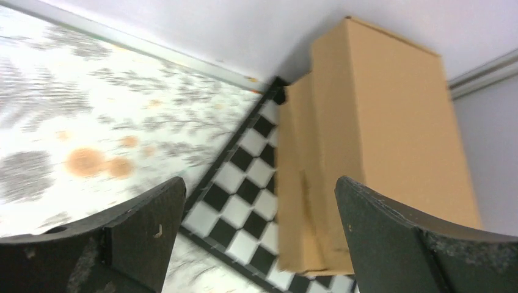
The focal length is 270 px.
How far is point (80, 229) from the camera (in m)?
0.075
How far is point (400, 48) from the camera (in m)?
0.341
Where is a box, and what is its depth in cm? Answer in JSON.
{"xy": [369, 104], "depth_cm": 28.7}
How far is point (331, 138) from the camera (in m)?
0.306
